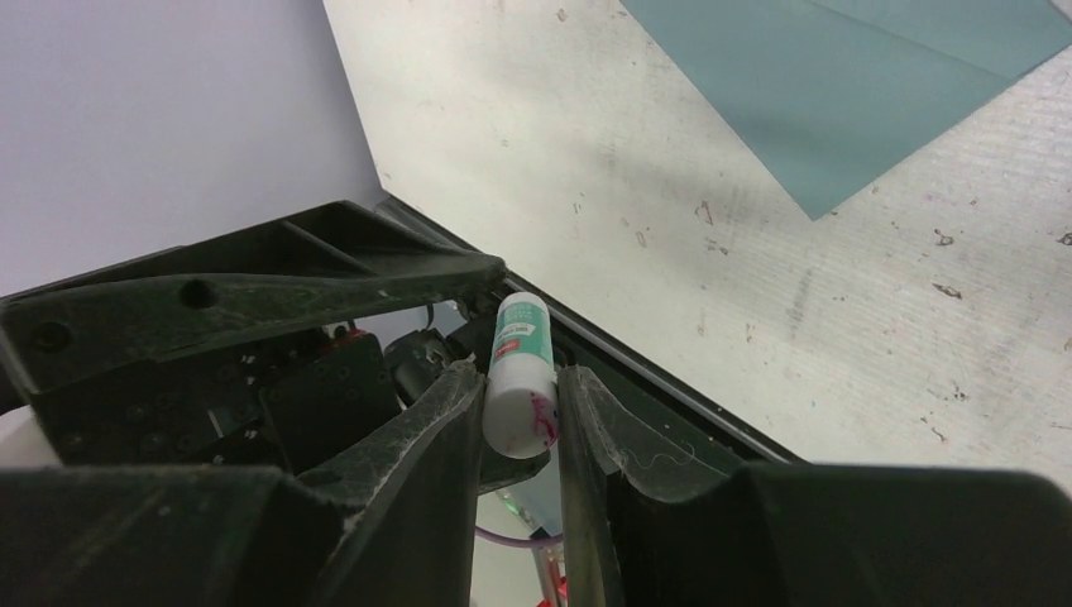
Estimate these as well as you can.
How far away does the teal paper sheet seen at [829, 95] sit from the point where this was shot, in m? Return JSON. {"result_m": 0.225}
